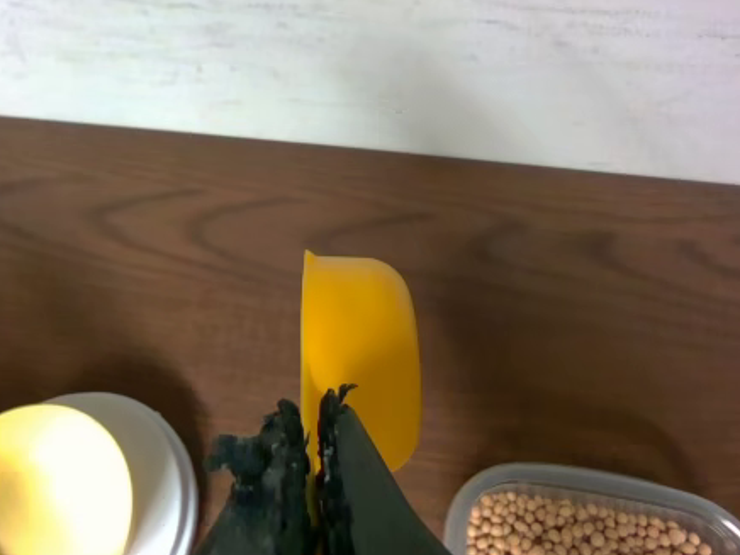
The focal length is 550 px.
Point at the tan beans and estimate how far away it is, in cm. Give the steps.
Position in the image: (589, 532)
Edge pixels: (467, 529), (689, 529)
Apparent size = 689 - 467 = 222 px
Real size: about 12.3 cm
Depth = focal length * real size / apparent size = 550 * 12.3 / 222 = 30.5 cm
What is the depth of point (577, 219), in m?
0.468
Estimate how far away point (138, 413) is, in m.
0.360
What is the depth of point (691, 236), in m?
0.456
